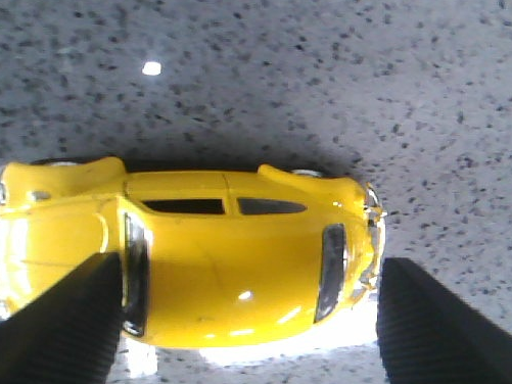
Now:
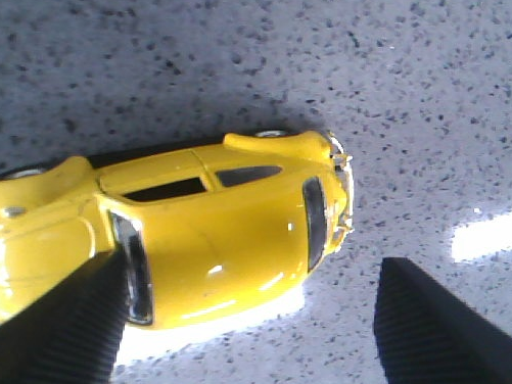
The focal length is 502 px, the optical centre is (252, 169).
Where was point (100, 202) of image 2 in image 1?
moved
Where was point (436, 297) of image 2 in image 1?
on the gripper
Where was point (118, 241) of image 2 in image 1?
moved
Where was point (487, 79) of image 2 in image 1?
out of view
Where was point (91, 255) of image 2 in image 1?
moved
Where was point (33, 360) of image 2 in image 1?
on the gripper
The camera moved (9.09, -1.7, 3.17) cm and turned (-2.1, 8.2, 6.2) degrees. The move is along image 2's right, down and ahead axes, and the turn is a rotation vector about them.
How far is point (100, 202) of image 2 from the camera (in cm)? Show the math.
In image 1: it moved, so can't triangulate
Depth ≈ 11.4 cm
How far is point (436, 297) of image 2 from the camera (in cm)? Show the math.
In image 1: it moves with the camera, so can't triangulate
Depth ≈ 9.4 cm
